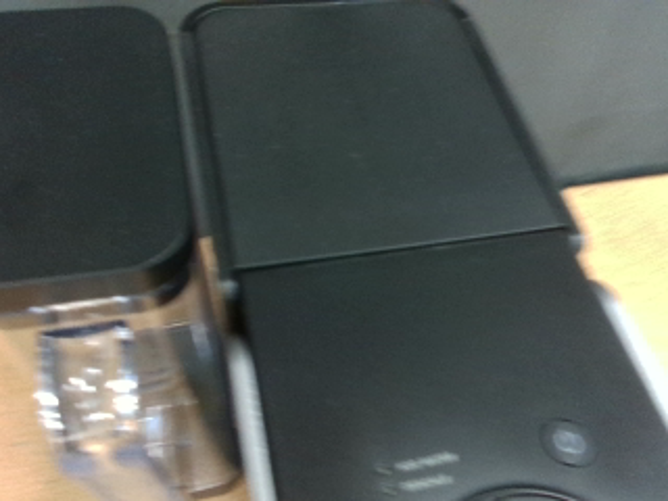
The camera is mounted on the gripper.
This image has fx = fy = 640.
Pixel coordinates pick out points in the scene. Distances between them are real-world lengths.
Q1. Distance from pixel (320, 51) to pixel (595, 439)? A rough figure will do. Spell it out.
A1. six inches

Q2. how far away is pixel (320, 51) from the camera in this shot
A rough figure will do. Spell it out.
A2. ten inches

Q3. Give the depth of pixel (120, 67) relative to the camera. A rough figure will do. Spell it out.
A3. nine inches

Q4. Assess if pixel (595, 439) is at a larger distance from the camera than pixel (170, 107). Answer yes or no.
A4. no

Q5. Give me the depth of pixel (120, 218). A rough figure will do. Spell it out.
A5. eight inches

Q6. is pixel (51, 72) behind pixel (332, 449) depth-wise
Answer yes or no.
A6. yes

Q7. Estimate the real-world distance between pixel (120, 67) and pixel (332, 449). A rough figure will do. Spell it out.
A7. six inches

